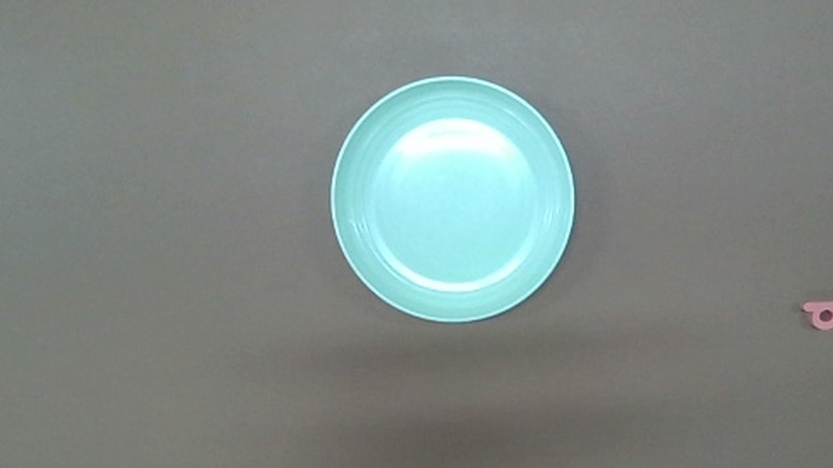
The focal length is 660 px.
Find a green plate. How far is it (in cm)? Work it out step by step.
Location: (450, 182)
Edge pixels: (453, 77), (453, 320)
Apparent size = 320 - 77 = 243 px
Real size ≈ 19.6 cm
Distance from the camera = focal length * real size / apparent size = 660 * 19.6 / 243 = 53.2 cm
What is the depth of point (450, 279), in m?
0.56
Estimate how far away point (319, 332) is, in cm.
58.1
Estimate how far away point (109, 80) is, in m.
0.54
